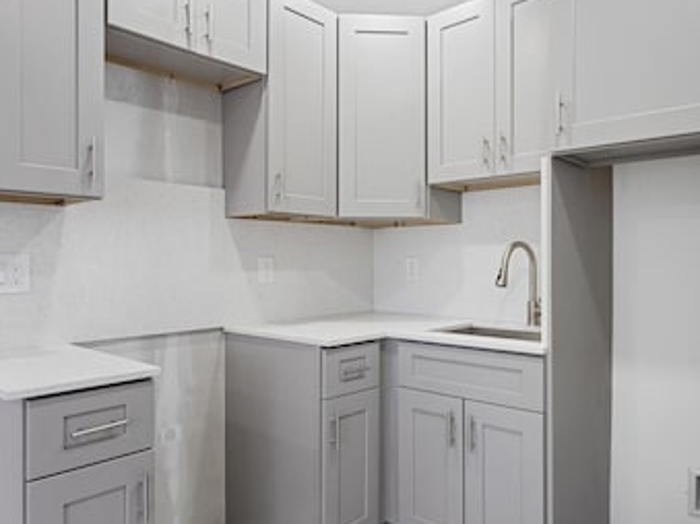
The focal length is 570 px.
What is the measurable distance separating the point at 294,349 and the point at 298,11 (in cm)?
144

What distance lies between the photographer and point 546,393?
190cm

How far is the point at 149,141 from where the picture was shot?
2.39 m

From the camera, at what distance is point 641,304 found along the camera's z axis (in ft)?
7.46

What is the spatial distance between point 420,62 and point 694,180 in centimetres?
127

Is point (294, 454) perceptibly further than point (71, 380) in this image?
Yes

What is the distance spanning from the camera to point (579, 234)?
81.9 inches

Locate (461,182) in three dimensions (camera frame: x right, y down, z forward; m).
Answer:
(0.51, -0.36, 2.58)

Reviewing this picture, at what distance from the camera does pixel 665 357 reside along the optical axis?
2.21 meters

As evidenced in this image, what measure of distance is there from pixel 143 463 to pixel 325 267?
1.57m

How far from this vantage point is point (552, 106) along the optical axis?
189cm

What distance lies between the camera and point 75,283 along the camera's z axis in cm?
214

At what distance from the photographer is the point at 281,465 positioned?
2.30 metres

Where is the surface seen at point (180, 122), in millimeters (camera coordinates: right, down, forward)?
(-717, -595, 2482)

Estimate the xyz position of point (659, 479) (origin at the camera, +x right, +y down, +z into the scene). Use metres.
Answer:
(1.24, 0.87, 2.23)

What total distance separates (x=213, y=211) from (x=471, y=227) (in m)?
1.24

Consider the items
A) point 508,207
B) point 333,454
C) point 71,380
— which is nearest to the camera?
point 71,380

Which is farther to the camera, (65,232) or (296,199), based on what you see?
(296,199)

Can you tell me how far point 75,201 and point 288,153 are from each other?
2.88 ft

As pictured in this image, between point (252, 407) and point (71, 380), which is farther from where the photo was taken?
point (252, 407)

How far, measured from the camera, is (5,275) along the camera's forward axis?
1.95 meters

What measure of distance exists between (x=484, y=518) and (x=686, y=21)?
1.76m

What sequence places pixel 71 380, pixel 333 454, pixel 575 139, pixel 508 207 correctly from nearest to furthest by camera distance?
pixel 71 380 → pixel 575 139 → pixel 333 454 → pixel 508 207
